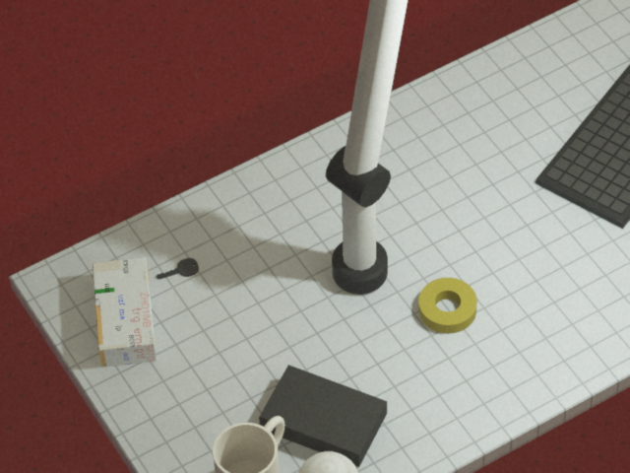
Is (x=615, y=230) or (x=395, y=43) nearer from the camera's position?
(x=395, y=43)

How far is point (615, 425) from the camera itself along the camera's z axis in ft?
11.970

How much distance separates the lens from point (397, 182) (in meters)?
2.976

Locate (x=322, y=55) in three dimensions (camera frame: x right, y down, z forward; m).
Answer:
(0.013, -0.323, 4.128)

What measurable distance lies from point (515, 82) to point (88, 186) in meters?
1.114

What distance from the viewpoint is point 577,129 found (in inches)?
118.22

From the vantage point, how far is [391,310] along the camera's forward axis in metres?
2.856

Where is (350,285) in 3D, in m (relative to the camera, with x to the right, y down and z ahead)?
(0.044, 0.060, 2.855)

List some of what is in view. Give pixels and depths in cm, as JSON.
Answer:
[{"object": "mug", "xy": [248, 447], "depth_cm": 270.6}]

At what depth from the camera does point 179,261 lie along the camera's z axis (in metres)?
2.906

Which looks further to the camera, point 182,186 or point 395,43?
point 182,186

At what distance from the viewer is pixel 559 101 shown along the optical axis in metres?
3.051

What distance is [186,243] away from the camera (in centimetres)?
292.7

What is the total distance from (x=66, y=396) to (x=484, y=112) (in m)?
1.005

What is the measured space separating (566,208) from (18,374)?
1.157m

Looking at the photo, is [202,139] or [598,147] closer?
[598,147]

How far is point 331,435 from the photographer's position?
2717 mm

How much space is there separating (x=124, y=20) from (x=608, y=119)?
1.409 metres
